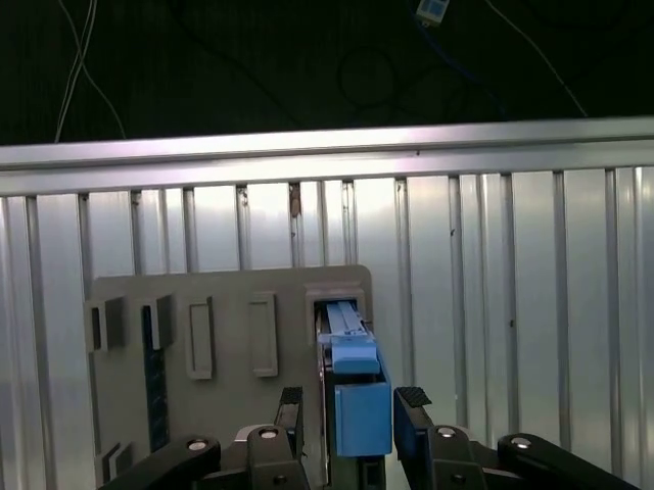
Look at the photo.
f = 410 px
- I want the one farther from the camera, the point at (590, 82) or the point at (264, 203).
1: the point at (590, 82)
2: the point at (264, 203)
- 1
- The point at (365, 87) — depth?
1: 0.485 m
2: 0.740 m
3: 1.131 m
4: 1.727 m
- 3
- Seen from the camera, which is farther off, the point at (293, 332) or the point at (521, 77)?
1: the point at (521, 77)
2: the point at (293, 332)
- 1
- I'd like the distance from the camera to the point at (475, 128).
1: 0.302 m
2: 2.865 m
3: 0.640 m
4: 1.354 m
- 1
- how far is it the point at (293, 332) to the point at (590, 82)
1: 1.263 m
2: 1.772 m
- 1
